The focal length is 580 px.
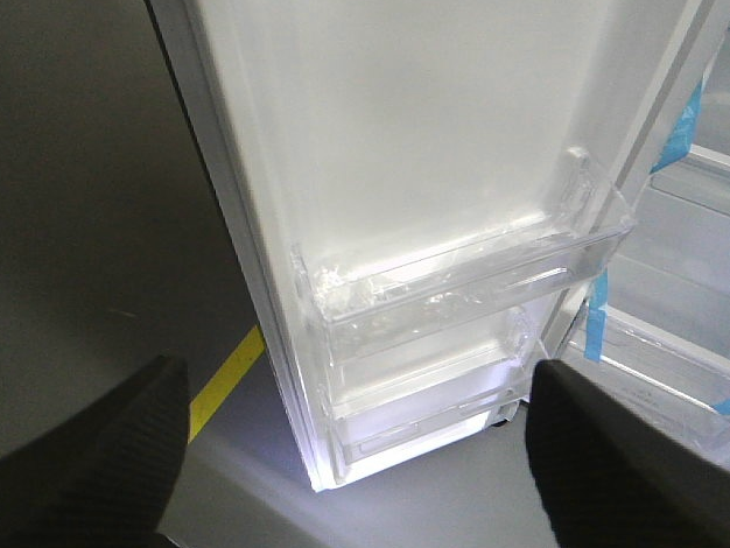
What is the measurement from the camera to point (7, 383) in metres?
1.243

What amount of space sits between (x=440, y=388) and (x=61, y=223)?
1.167m

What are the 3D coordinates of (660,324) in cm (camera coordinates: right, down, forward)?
(56.7, 9.7, 111.2)

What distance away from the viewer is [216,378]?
1.231 metres

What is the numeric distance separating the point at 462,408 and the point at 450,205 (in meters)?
0.488

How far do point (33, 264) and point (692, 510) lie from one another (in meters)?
1.613

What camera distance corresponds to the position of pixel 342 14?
39.6 cm

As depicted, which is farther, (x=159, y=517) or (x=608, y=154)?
(x=608, y=154)

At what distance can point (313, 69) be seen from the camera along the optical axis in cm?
42.7

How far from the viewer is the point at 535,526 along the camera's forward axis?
1.037m

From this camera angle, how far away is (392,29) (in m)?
0.410

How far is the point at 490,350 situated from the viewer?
0.784 metres

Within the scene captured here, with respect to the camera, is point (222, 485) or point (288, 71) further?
point (222, 485)

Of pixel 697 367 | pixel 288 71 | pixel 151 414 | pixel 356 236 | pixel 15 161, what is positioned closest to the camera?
pixel 151 414

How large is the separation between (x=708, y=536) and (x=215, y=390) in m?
1.226

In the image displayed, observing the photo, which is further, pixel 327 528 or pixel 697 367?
pixel 327 528

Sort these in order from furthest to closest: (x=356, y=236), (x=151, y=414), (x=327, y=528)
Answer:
(x=327, y=528)
(x=356, y=236)
(x=151, y=414)

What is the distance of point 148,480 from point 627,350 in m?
0.941

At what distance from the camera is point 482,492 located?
1.075 m

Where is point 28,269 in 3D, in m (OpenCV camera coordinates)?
(-0.826, -0.010, 1.425)

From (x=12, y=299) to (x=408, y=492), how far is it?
3.353 feet

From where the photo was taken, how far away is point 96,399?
3.925 feet

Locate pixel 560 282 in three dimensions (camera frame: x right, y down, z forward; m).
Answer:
(0.210, 0.010, 0.620)
